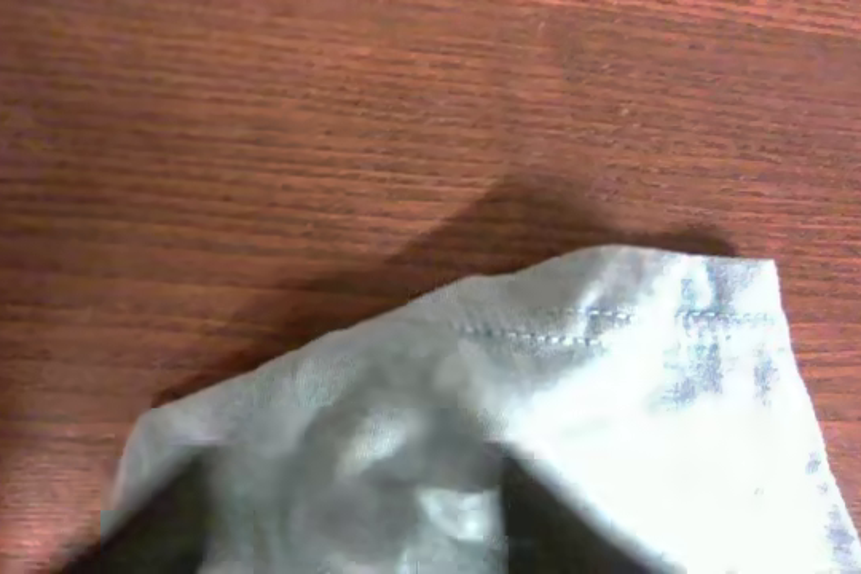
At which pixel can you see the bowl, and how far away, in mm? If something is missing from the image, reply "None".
None

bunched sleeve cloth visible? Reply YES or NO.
YES

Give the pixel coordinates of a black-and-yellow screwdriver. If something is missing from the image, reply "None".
None

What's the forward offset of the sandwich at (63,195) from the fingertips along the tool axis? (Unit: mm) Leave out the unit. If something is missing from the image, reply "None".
None

